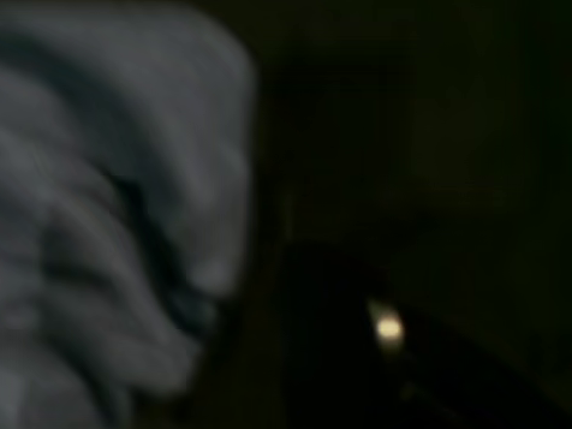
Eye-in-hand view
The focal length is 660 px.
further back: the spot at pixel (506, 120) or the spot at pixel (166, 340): The spot at pixel (506, 120).
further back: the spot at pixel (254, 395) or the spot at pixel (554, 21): The spot at pixel (554, 21).
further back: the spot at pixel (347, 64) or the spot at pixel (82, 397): The spot at pixel (347, 64).
